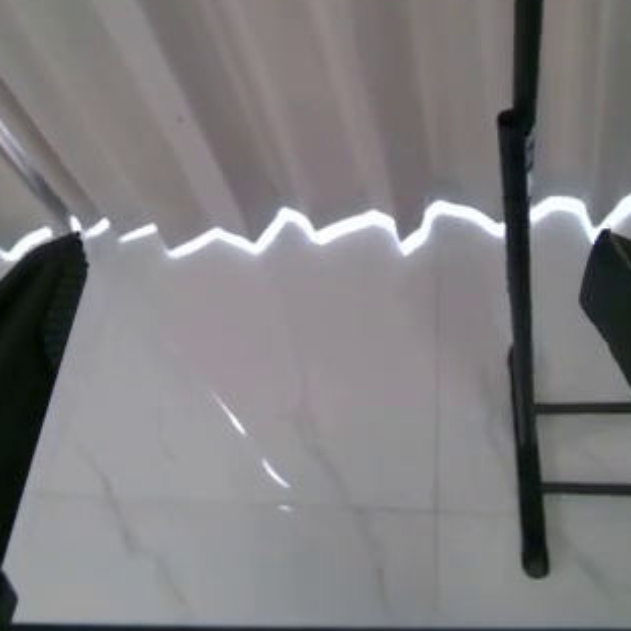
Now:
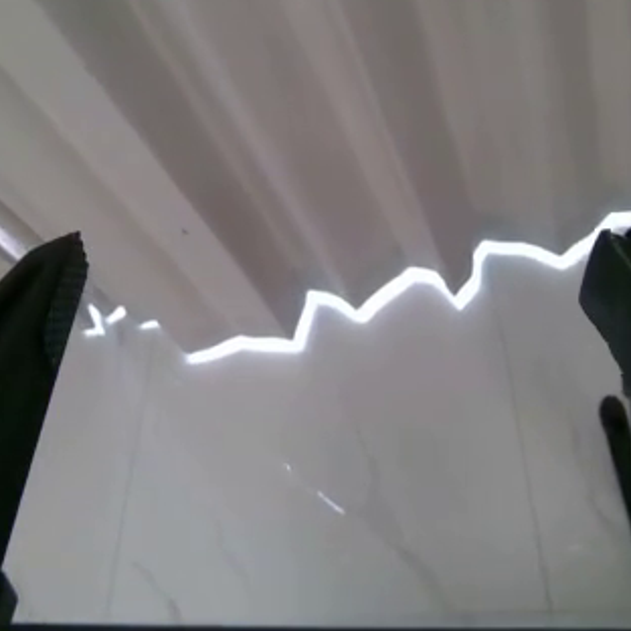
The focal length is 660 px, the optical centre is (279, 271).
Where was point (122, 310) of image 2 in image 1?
[106, 222]
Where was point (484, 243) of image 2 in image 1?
[437, 203]
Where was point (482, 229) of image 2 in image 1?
[435, 189]
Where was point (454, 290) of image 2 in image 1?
[402, 236]
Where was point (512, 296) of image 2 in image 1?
[453, 251]
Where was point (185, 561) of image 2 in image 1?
[122, 446]
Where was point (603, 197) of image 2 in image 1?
[547, 180]
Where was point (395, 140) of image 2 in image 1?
[366, 92]
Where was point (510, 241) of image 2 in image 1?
[460, 205]
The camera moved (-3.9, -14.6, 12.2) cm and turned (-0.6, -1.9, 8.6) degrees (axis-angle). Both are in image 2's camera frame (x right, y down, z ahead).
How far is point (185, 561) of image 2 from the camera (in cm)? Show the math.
Same point in image 1: (122, 446)
Lens distortion: small
Without the rotation = (122, 446) rotated by (0.6, 1.9, -8.6) degrees = (172, 457)
Parallax in y = 457 - 561 = -104 px
Pixels from centre = 457 - 271 = 186 px
Depth = (focal length * move down - pixels from centre * move ahead) / parallax = (660 * (-14.6) - 186 * 12.2) / (-104) = (-9636 - 2269.2) / (-104) = -11905.2 / (-104) = 114.5 cm
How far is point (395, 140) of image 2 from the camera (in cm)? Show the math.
Same point in image 1: (366, 92)
Lens distortion: small
Without the rotation = (366, 92) rotated by (0.6, 1.9, -8.6) degrees = (360, 71)
Parallax in y = 71 - 140 = -69 px
Pixels from centre = 71 - 271 = -200 px
Depth = (focal length * move down - pixels from centre * move ahead) / parallax = (660 * (-14.6) - (-200) * 12.2) / (-69) = (-9636 - (-2440)) / (-69) = -7196 / (-69) = 104.3 cm
